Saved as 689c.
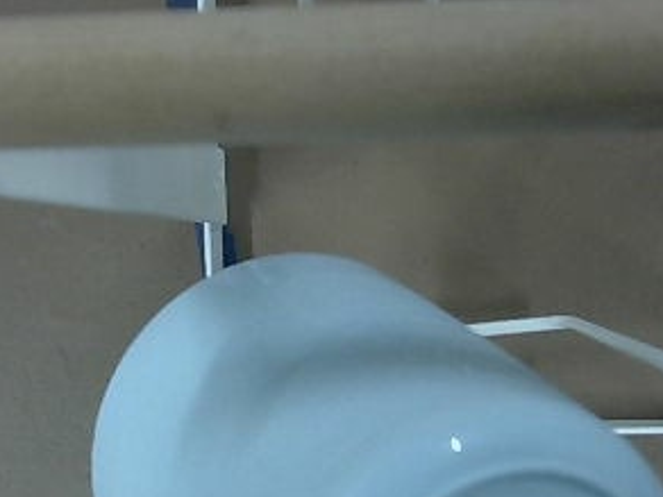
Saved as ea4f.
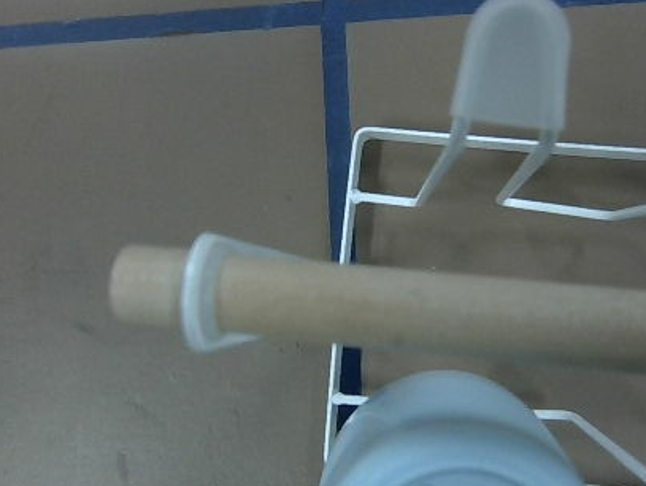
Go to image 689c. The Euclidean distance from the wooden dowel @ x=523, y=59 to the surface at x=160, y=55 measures 36 millimeters.
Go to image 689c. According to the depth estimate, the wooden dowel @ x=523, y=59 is 106 millimeters from the camera.
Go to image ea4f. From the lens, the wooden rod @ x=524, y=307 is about 115 millimeters away.
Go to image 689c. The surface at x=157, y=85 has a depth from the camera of 106 millimeters.
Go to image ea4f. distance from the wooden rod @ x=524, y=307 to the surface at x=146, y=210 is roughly 224 millimeters
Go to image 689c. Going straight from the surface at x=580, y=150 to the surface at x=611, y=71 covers 168 millimeters.
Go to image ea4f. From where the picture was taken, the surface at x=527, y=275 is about 279 millimeters away.
